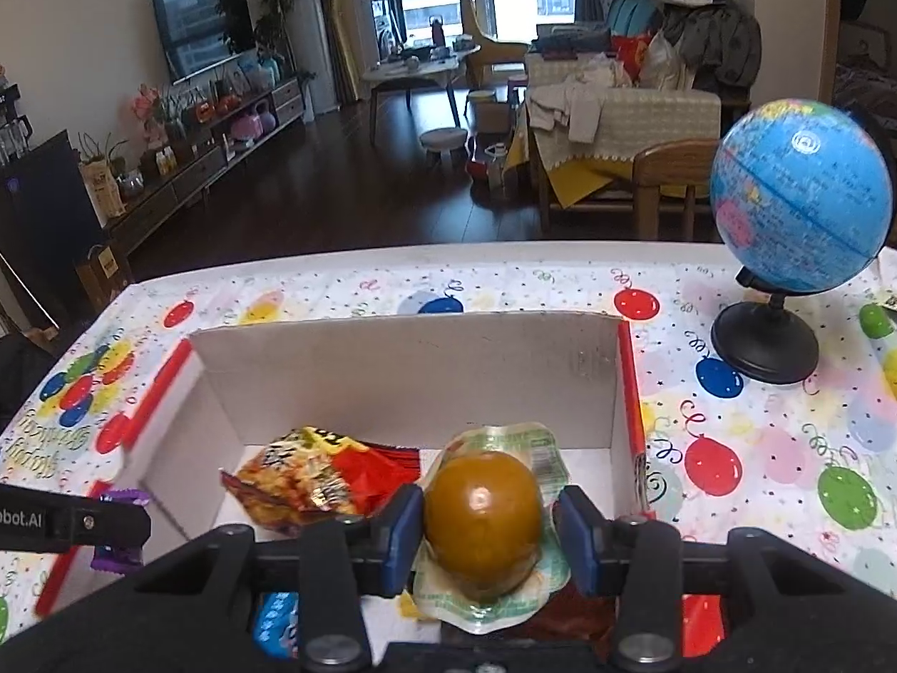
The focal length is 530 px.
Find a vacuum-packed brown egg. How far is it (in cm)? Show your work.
Pixel: (481, 502)
Edges: (483, 453), (483, 602)
Size in pixels = 602 - 453 = 149 px
True size: about 3.8 cm
Depth = focal length * true size / size in pixels = 530 * 3.8 / 149 = 13.5 cm
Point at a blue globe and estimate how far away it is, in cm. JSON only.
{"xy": [798, 184], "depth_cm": 26.1}
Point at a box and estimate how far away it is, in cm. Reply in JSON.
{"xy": [406, 380], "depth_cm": 31.3}
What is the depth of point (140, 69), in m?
2.257
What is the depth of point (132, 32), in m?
2.096
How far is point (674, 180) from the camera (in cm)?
73.2
